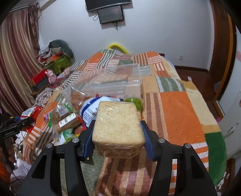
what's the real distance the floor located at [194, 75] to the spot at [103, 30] Just about 186.8 centimetres.
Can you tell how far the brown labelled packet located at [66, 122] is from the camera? That's 22.5 centimetres.
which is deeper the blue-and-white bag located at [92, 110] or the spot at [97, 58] The spot at [97, 58].
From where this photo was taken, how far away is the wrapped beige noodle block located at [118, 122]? Maybe 10.5 centimetres.
